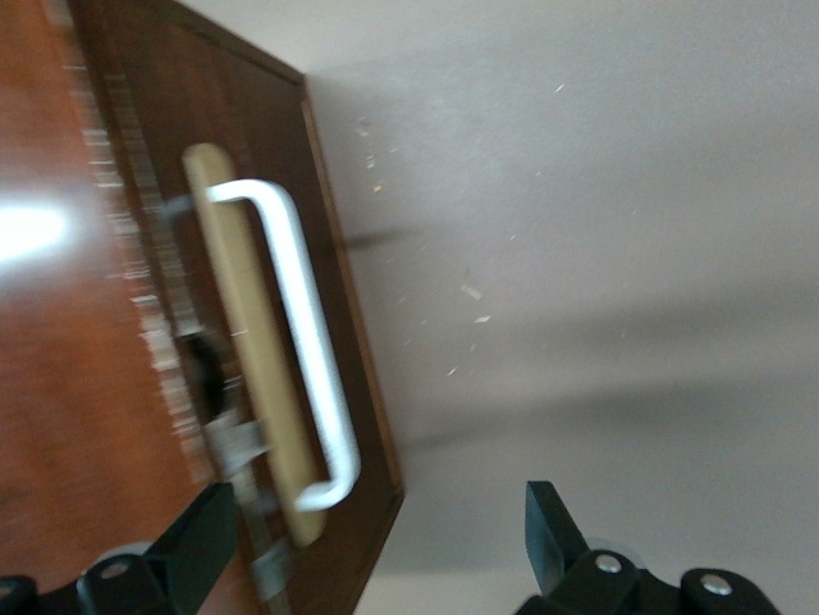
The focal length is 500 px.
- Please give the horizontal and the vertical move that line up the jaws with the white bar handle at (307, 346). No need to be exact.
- Shift it 39 millimetres to the left and 41 millimetres up.
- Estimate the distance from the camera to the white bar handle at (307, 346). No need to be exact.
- 230 millimetres or so.
